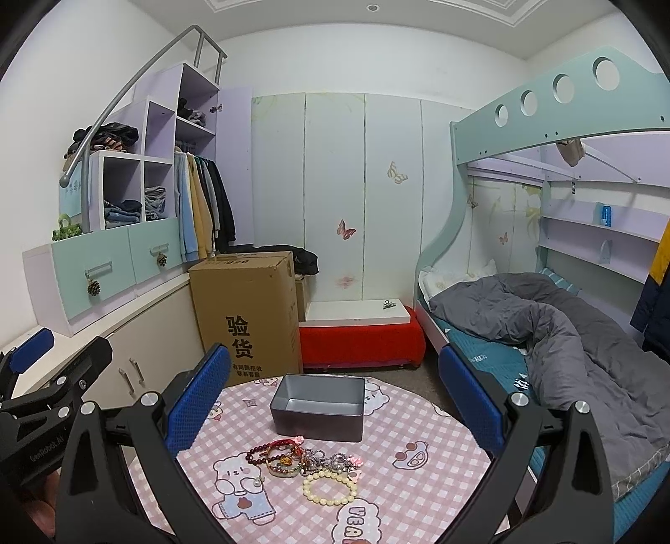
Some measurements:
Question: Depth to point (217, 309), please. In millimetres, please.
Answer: The depth is 1077 millimetres.

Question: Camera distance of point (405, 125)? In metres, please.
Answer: Looks like 1.505 metres.

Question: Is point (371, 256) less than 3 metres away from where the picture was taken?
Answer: yes

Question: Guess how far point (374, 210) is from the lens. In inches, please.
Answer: Depth: 65.5 inches.

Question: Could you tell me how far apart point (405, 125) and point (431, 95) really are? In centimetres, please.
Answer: approx 35.1 centimetres

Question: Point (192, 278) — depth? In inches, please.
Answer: It's 40.8 inches away.

